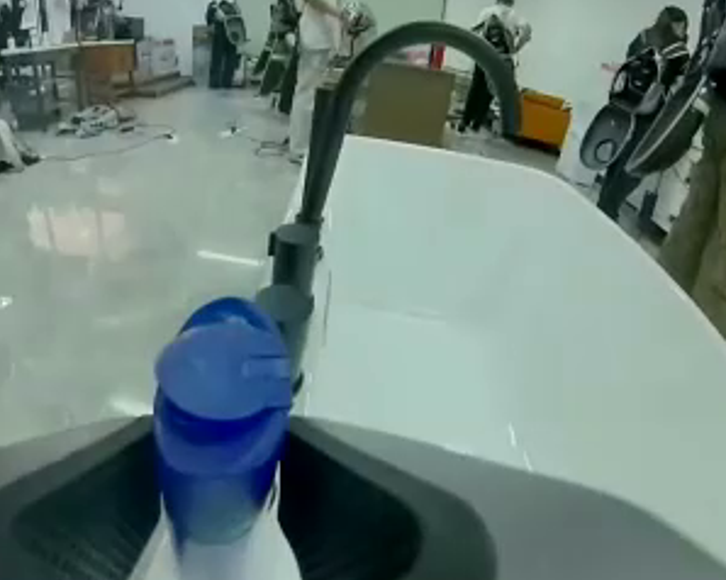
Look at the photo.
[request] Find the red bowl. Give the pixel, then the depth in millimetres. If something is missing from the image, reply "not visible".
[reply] not visible
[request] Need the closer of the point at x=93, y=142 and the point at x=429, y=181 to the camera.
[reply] the point at x=429, y=181
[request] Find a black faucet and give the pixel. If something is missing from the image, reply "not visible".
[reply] x=322, y=145
